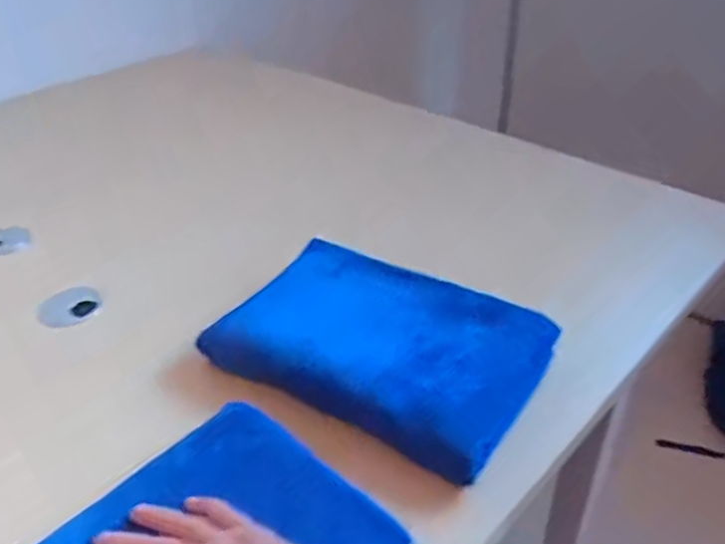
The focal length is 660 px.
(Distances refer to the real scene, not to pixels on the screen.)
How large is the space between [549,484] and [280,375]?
664 millimetres

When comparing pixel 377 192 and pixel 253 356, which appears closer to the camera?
pixel 253 356

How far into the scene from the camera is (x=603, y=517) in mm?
1178

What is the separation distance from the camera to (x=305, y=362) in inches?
22.93

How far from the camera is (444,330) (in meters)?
0.632

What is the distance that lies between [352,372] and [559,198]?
0.605 m

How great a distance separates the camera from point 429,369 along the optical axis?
582 millimetres

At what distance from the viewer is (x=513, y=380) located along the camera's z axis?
22.75 inches

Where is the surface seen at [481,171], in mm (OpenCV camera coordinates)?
(207, -174, 1138)

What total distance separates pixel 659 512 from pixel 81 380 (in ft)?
3.248

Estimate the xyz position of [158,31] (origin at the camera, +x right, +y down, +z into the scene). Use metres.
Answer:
(-0.607, -0.717, 1.957)

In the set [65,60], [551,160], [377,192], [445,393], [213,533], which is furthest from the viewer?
[65,60]

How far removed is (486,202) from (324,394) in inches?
26.65

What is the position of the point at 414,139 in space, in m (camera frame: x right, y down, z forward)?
(0.104, -0.263, 1.307)

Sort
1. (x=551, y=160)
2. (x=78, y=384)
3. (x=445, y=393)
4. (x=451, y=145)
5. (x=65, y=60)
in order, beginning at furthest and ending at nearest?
1. (x=65, y=60)
2. (x=451, y=145)
3. (x=551, y=160)
4. (x=78, y=384)
5. (x=445, y=393)

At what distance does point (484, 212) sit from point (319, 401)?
671 mm

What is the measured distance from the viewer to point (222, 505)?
0.464 m

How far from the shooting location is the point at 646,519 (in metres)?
1.167

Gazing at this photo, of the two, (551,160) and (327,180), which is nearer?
(551,160)

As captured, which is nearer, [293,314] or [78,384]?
[293,314]

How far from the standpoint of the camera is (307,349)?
0.587 m

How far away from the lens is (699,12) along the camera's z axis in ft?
1.235

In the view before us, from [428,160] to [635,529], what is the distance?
77.7cm
